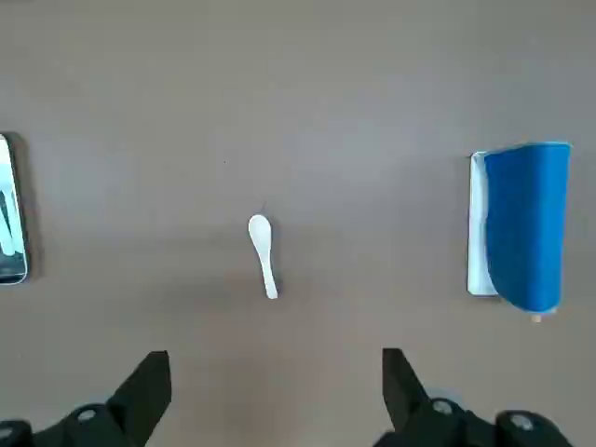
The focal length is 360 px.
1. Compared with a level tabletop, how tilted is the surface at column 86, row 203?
approximately 0 deg
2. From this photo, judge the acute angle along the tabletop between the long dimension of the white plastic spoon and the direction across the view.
approximately 86 deg
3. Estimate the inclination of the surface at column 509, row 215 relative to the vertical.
approximately 3 deg
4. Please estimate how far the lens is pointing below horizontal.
approximately 84 deg
